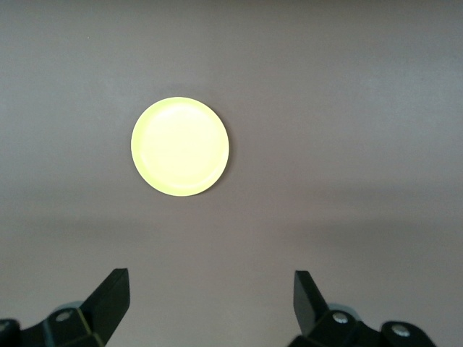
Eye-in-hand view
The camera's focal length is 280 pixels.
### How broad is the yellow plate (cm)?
The yellow plate: about 18.7 centimetres.

